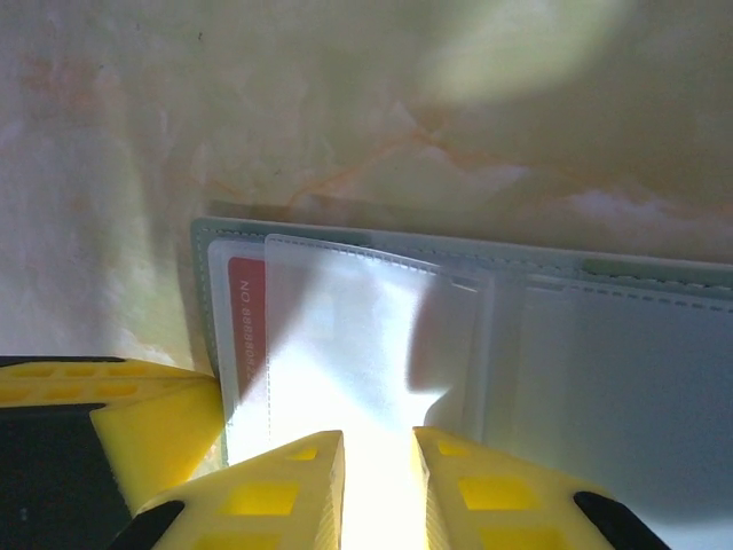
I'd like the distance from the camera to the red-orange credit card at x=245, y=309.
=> 12.3 cm
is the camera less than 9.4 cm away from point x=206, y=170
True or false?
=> false
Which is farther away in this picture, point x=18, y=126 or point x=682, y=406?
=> point x=18, y=126
